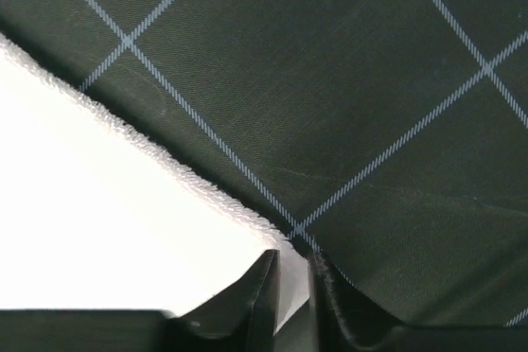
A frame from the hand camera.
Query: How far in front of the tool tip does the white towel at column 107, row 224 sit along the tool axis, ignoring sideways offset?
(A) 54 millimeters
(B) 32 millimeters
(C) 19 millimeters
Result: (C)
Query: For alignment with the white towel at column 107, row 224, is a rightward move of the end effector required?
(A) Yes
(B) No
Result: (B)
